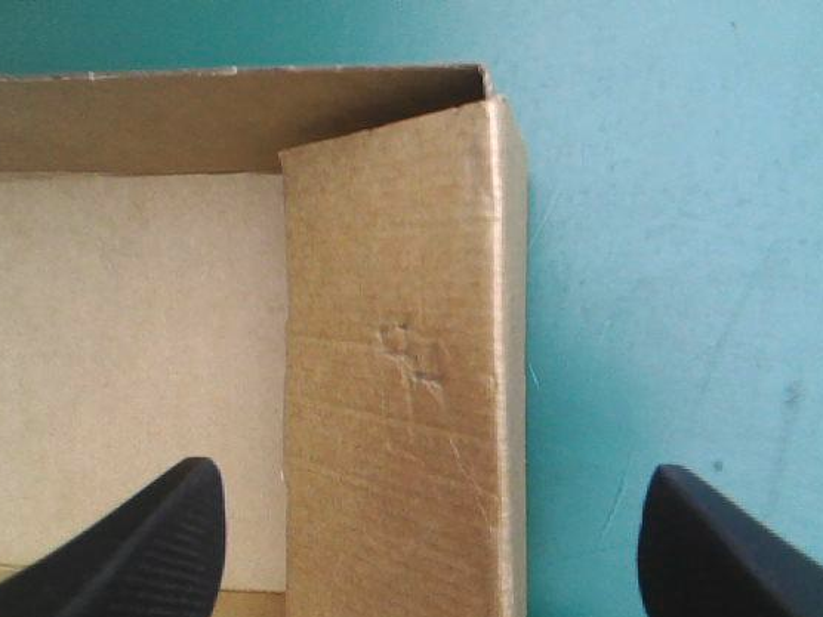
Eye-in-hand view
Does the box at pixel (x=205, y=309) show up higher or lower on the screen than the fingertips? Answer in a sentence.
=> The box at pixel (x=205, y=309) is higher in the camera image.
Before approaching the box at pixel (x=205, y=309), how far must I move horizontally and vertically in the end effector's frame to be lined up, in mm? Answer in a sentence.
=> The in-plane displacement from the gripper axis to the box at pixel (x=205, y=309) amounts to 93 mm left and 30 mm down.
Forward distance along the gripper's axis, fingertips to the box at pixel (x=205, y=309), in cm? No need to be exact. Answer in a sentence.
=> Measured along the approach axis, the fingertips are short of the box at pixel (x=205, y=309) by 18 cm.
